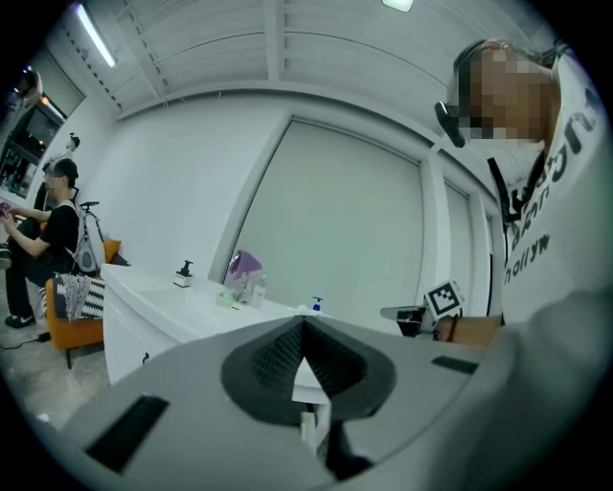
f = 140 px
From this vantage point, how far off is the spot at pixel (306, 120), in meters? 1.30
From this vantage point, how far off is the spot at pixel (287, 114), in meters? 1.18
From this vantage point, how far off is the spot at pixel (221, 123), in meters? 1.05
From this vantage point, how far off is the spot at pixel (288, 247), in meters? 1.03
